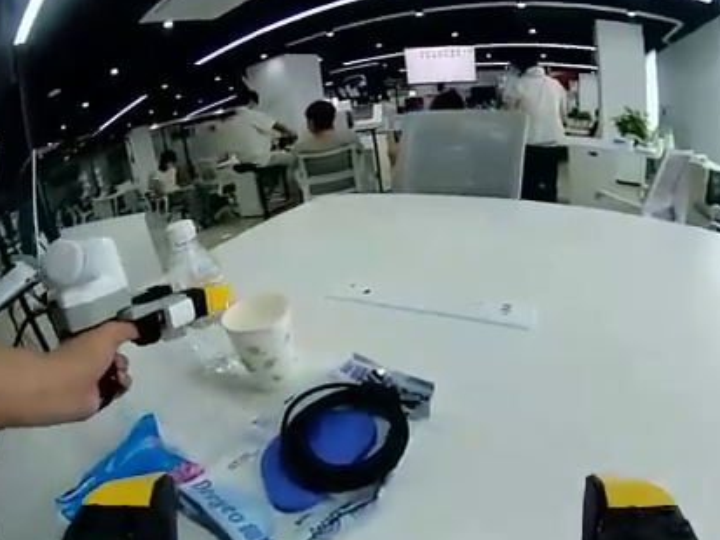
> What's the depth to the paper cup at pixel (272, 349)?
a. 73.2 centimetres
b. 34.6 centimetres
b
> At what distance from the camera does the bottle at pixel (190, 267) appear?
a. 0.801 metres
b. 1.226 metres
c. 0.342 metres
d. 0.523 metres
c
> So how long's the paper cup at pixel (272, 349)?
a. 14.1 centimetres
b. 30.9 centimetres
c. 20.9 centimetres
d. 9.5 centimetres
d
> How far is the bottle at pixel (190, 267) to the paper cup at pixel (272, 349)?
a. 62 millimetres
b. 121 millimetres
b
